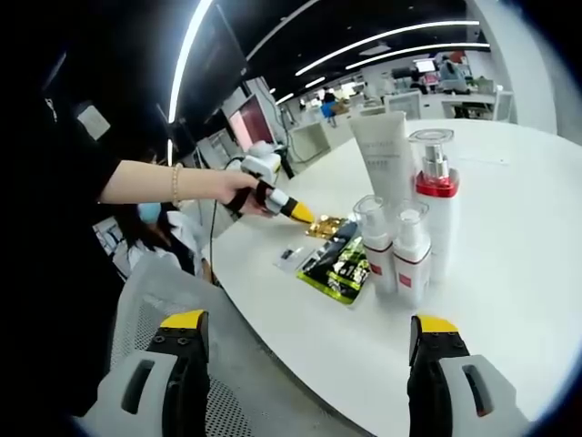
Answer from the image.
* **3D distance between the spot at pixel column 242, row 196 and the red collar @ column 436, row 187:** 33.5 cm
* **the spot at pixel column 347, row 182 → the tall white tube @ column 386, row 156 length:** 36.6 cm
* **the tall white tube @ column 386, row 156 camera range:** 15.1 cm
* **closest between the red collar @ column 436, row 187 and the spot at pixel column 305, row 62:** the red collar @ column 436, row 187
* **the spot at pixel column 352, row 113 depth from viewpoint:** 233.1 cm
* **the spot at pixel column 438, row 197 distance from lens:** 12.6 cm
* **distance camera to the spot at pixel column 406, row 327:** 16.4 cm
